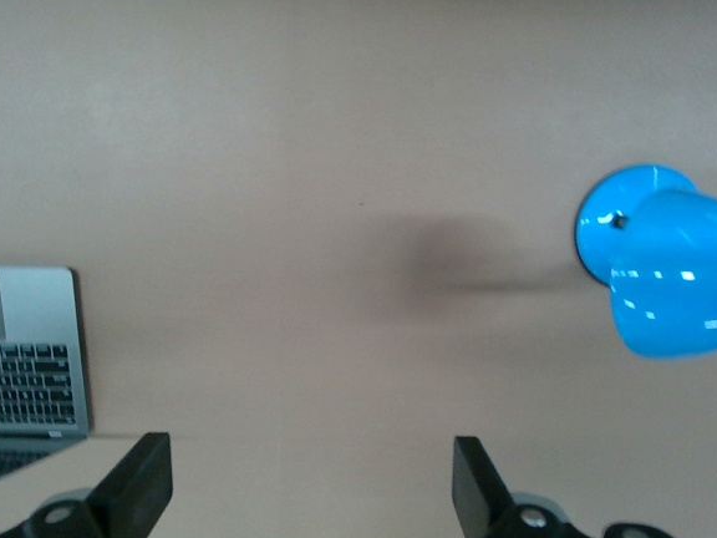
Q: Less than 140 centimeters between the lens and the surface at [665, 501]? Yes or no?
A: yes
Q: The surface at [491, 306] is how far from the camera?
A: Roughly 56.1 centimeters.
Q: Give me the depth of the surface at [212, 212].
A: The surface at [212, 212] sits about 53.3 centimeters away.
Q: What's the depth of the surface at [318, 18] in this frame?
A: The depth is 49.8 centimeters.
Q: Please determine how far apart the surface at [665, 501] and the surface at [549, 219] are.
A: approx 39.7 centimeters
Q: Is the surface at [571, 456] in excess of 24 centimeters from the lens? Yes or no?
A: yes
